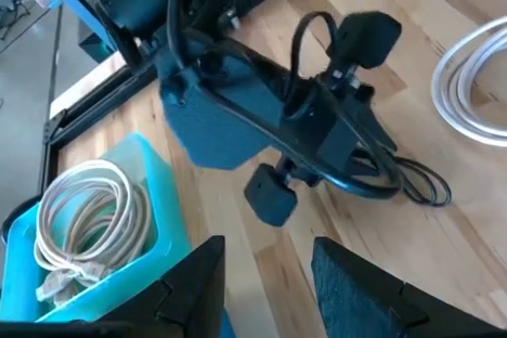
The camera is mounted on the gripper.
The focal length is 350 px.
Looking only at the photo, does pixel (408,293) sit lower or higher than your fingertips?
lower
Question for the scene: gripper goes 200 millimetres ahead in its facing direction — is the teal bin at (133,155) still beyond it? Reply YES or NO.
YES
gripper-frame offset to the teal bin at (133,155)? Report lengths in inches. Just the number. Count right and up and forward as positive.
[-6.2, -2.1, 14.6]
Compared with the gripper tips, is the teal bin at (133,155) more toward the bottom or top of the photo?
top
